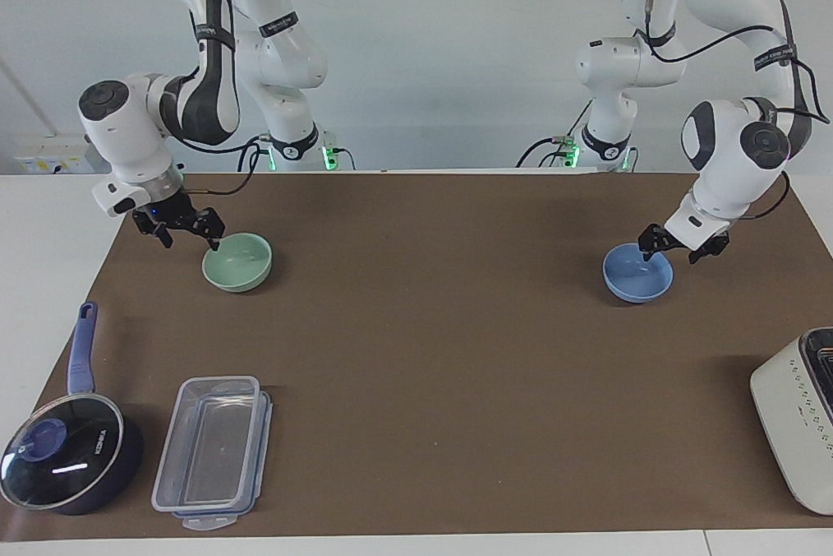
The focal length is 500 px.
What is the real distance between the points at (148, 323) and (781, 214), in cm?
140.7
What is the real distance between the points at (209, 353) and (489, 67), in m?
1.27
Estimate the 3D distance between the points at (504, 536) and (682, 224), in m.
0.56
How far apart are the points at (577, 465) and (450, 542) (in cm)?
24.4
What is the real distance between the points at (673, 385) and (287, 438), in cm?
70.1
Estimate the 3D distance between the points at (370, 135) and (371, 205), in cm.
82.8
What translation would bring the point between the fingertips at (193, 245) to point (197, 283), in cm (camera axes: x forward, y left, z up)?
5.3, 1.9, -7.5
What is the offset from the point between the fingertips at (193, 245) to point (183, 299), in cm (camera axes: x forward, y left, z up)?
3.6, 3.9, -10.8
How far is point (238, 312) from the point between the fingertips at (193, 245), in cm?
15.7
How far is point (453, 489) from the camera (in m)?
0.82
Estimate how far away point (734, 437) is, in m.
0.88
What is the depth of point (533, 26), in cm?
160.2
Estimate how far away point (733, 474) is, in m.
0.84
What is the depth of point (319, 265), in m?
1.08
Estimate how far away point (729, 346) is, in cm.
98.5
